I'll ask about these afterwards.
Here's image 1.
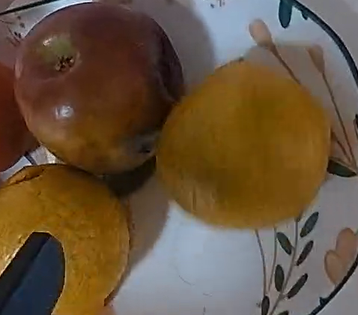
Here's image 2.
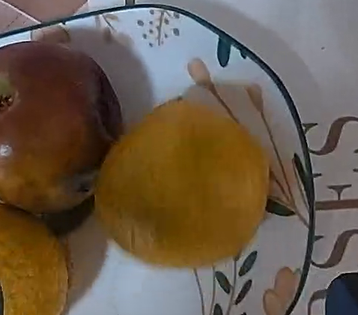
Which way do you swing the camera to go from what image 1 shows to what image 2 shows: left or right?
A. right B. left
A
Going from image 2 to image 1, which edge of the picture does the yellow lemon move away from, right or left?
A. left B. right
A
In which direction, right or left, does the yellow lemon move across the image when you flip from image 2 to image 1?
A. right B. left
A
